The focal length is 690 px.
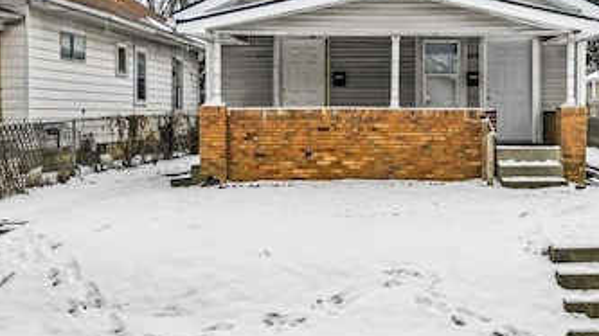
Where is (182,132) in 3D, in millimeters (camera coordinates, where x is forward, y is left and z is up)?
(19600, 3144, 1023)

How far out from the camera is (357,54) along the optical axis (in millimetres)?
14825

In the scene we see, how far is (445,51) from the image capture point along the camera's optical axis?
14.2 metres

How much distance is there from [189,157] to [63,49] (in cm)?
452

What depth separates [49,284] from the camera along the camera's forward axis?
7213 millimetres

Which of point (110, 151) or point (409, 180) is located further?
point (110, 151)

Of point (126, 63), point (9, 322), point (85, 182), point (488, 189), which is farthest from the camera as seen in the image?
point (126, 63)

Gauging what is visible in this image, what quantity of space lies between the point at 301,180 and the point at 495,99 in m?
4.83

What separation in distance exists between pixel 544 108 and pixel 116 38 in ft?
36.8

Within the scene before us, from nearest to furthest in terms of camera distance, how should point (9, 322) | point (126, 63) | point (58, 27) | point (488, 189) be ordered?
1. point (9, 322)
2. point (488, 189)
3. point (58, 27)
4. point (126, 63)

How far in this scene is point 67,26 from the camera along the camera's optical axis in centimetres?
1624

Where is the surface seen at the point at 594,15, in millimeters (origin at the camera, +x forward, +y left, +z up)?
(12898, -5875, 3039)

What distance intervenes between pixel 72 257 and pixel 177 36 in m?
15.4

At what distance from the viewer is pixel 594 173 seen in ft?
42.0

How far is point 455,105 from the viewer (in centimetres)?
1414

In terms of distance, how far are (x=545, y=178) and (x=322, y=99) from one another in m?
5.44

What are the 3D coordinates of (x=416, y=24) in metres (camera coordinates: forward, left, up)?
(11.73, -2.04, 2.51)

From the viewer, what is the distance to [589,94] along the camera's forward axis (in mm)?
40354

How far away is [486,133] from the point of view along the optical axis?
1149 cm

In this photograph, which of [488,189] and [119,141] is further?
[119,141]

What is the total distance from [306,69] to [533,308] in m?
9.49

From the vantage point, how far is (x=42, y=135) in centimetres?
1308

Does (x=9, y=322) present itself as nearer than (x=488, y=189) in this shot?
Yes
